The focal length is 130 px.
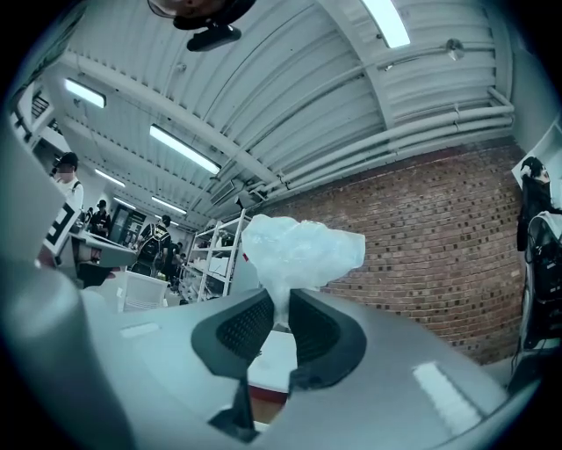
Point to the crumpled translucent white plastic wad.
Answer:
(303, 250)

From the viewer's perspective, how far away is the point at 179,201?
382.3 cm

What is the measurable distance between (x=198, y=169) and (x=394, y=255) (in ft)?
10.95

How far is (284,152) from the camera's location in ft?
6.00

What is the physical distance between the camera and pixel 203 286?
1.92 m

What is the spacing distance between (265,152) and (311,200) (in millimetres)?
1004

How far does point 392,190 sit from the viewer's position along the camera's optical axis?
113.7cm

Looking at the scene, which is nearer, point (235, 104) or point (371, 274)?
point (371, 274)

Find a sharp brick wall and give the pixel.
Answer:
(421,220)

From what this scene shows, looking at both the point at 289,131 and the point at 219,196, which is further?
the point at 219,196

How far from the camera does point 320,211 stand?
1.69 meters

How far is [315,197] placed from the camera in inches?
72.19

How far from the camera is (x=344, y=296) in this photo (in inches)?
44.02

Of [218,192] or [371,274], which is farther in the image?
[218,192]

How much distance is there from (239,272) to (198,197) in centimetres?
284.3

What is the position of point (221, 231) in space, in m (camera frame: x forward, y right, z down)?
(2.208, -1.082, 0.164)

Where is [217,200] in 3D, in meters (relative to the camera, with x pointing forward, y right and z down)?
(2.808, -1.494, -0.487)

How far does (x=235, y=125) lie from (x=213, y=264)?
2.09 meters

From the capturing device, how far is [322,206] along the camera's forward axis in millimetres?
1689
